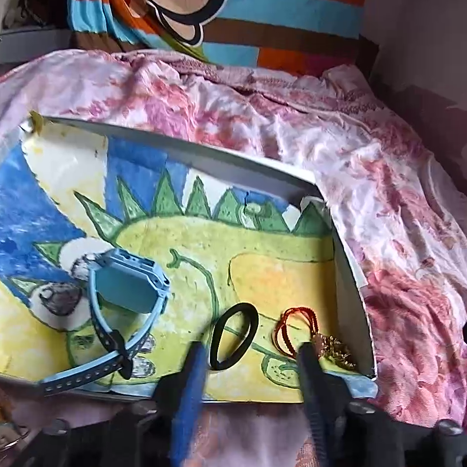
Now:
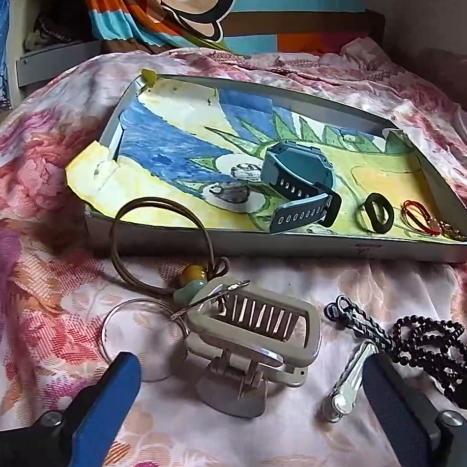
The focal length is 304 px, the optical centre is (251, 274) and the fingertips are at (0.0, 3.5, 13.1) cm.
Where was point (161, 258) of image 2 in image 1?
out of view
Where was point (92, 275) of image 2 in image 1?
out of view
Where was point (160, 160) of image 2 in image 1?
[5, 248]
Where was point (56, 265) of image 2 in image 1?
out of view
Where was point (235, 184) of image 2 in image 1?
[69, 285]
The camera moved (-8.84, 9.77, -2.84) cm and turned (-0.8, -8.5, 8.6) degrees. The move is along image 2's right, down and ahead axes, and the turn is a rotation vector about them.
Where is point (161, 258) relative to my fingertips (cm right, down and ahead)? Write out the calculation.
In image 1: out of view, so can't triangulate
Depth ≈ 17.7 cm
Right of the camera ≈ -5.4 cm
Down from the camera ≈ -0.9 cm
Offset = (right, down, depth) − fingertips = (-5.4, -0.9, 17.7) − (0.0, 3.5, 13.1) = (-5.4, -4.4, 4.6) cm
Would closing now pinch that exact spot? no
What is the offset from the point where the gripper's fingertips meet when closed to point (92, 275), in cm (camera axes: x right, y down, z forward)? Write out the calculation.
In image 1: out of view, so can't triangulate
Depth ≈ 15.7 cm
Right of the camera ≈ -9.2 cm
Down from the camera ≈ 0.0 cm
Offset = (right, down, depth) − fingertips = (-9.2, 0.0, 15.7) − (0.0, 3.5, 13.1) = (-9.2, -3.5, 2.6) cm
Would closing now pinch that exact spot? no
